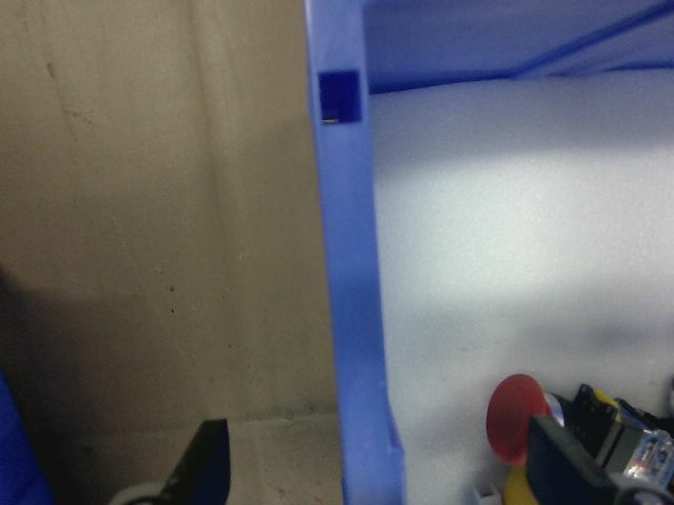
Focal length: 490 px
The distance between the camera and the point at (210, 324) comes out to 0.227 m.
Measured from the camera, the point at (279, 445) is 0.243 m away.
Measured from the camera, the point at (130, 209) is 0.215 m away.
The distance between the lens and the point at (180, 439) is 0.239 m.
The picture puts the point at (67, 89) at a depth of 0.204 m.
From the viewpoint of this photo, the point at (100, 445) is 0.238 m away.
In this image, the depth of the point at (7, 226) is roughly 0.213 m.
